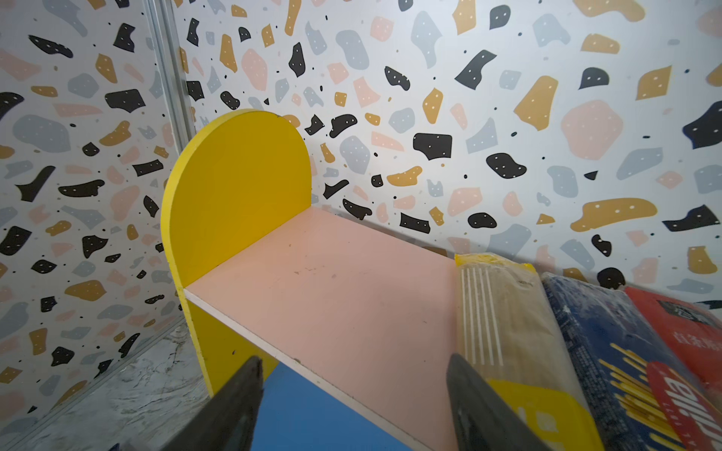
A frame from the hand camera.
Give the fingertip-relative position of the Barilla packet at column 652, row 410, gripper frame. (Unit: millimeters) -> It's 178 mm right, 73 mm down and 24 mm forward.
